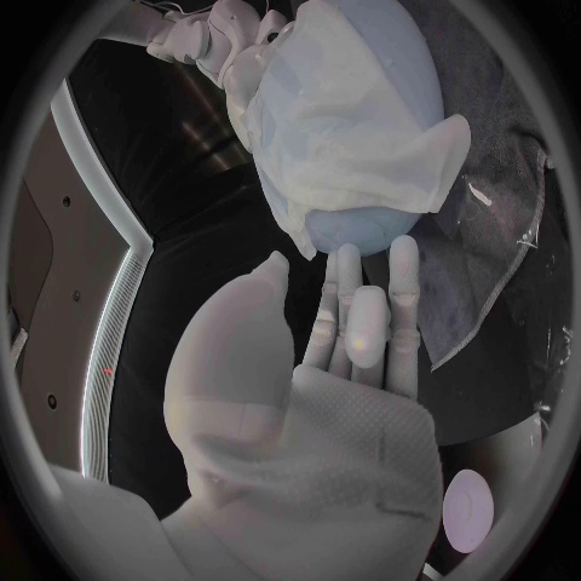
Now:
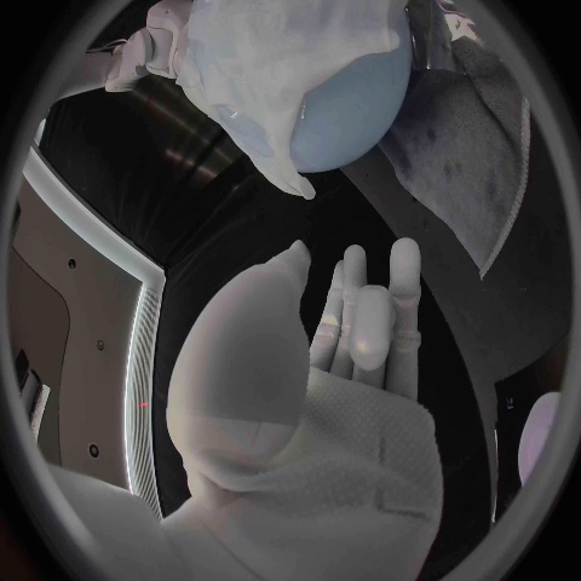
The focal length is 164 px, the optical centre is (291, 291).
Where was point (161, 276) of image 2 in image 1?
[149, 246]
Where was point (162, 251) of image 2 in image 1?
[156, 221]
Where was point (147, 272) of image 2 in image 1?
[136, 238]
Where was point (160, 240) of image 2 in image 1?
[157, 210]
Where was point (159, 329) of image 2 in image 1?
[136, 299]
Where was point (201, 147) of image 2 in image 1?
[220, 136]
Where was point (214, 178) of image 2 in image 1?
[225, 171]
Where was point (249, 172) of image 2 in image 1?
[257, 181]
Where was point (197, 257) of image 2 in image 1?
[190, 242]
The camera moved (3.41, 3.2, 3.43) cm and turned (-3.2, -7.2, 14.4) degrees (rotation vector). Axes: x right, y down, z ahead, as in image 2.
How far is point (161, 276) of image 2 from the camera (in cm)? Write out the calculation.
In image 1: (149, 246)
Lens distortion: too large to triangulate
Depth by eye ≈ 131.5 cm
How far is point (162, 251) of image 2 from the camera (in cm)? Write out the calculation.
In image 1: (156, 221)
Lens distortion: too large to triangulate
Depth by eye ≈ 125.6 cm
